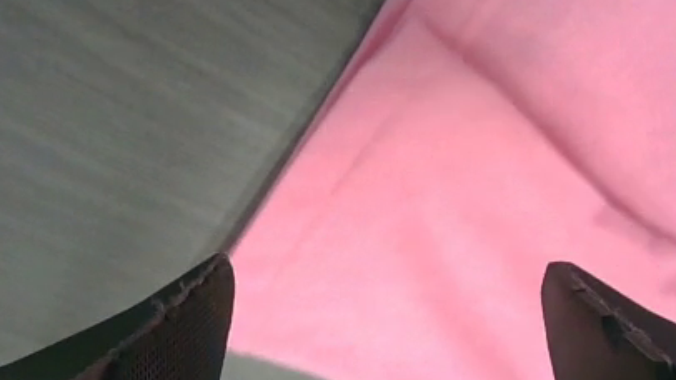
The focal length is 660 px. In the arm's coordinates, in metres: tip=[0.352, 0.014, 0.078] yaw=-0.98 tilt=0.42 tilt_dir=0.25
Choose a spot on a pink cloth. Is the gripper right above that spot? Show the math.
Pink cloth: pixel (648, 67)
Going straight down, the gripper lands at: (363, 151)
Gap right in the image ≈ 0.091 m
Gap up in the image ≈ 0.024 m
Image right, in the arm's axes = (cos(yaw), sin(yaw)) = (cos(-0.98), sin(-0.98)) = (0.557, -0.830)
Image up, in the arm's axes = (-sin(yaw), cos(yaw)) = (0.830, 0.557)
Move = gap right × image right + gap up × image up = 0.091 × (0.557, -0.830) + 0.024 × (0.830, 0.557) = (0.071, -0.062) m
Target = tip + move = (0.352, 0.014) + (0.071, -0.062) = (0.423, -0.048) m
Distance to move = √(0.071² + (-0.062)²) = 0.094 m
Lined up (within 0.02 m)? 0.094 ≥ 0.02, so no
